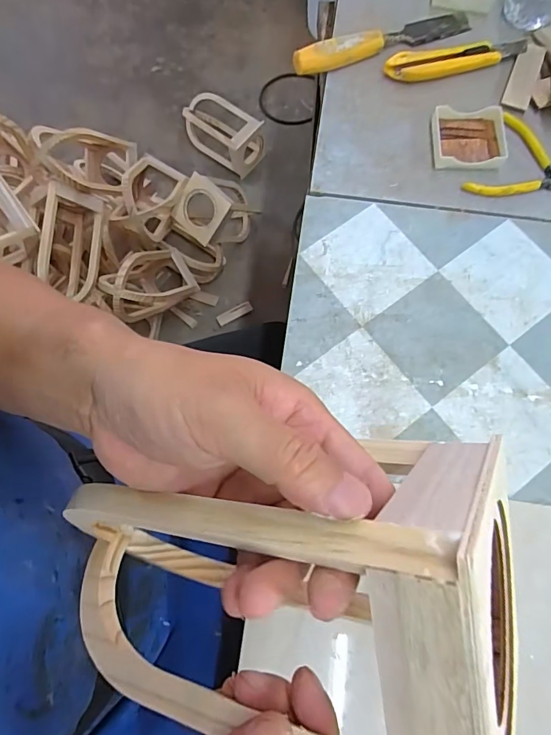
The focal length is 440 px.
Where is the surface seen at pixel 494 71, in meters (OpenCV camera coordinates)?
(0.259, -0.350, 0.516)

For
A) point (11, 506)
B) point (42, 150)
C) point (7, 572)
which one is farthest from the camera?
point (42, 150)

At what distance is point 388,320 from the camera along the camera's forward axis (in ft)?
1.471

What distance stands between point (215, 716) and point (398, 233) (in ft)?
1.446

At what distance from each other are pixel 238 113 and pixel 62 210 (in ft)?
1.957

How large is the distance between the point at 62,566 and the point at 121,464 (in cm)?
14.8

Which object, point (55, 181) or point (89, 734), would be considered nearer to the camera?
point (89, 734)

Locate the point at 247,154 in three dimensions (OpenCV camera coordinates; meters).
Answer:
(-0.085, -0.649, 1.331)

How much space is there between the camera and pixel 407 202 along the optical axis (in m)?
0.485

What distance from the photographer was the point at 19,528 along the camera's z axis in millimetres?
267

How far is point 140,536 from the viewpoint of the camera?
1.062 feet

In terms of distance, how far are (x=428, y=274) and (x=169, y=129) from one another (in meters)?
1.207

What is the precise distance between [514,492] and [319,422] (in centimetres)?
30.3

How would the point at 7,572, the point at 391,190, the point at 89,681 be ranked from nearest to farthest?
the point at 7,572 → the point at 89,681 → the point at 391,190

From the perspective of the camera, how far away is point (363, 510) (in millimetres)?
157

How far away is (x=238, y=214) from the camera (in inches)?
49.07

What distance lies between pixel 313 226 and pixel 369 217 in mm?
62

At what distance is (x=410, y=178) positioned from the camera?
49.1cm

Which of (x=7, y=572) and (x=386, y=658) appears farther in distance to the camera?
(x=7, y=572)

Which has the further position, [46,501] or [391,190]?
[391,190]

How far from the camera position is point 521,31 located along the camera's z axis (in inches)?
21.03

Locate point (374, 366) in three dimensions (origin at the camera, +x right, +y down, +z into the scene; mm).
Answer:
(99, -1, 436)

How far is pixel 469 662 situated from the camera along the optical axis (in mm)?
133
